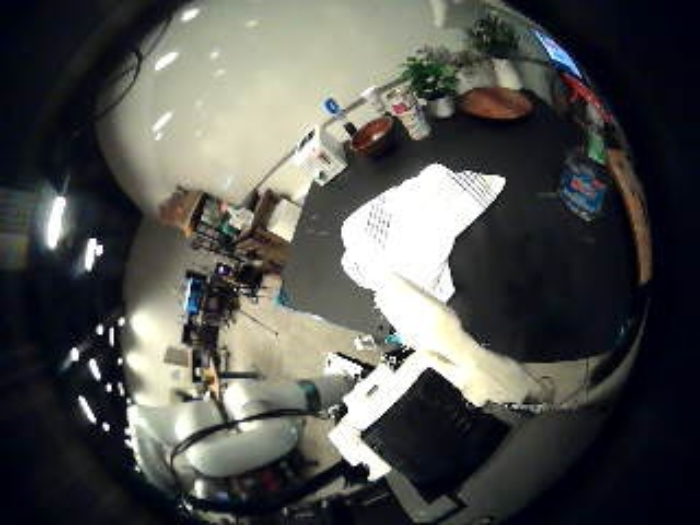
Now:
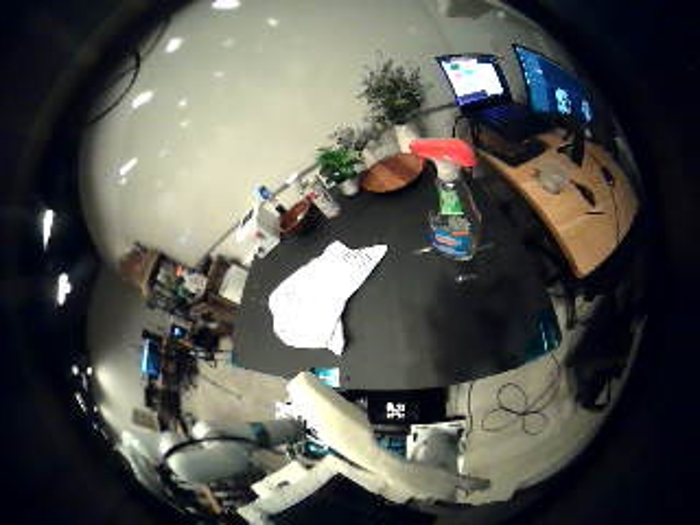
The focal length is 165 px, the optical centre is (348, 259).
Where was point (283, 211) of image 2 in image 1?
[354, 130]
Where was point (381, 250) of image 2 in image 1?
[499, 182]
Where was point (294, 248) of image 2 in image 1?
[369, 172]
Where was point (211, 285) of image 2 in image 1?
[257, 221]
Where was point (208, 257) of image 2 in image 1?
[255, 192]
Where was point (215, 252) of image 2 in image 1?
[263, 187]
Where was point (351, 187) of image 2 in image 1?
[446, 108]
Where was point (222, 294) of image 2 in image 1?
[270, 229]
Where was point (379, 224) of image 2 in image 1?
[487, 154]
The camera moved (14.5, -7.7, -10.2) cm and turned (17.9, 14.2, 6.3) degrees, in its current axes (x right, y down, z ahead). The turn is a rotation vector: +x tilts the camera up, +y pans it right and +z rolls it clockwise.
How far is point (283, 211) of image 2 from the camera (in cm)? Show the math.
In image 1: (354, 130)
Lens distortion: too large to triangulate
Depth ~ 77.6 cm
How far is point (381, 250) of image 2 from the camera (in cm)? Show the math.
In image 1: (499, 182)
Lens distortion: too large to triangulate
Depth ~ 47.1 cm
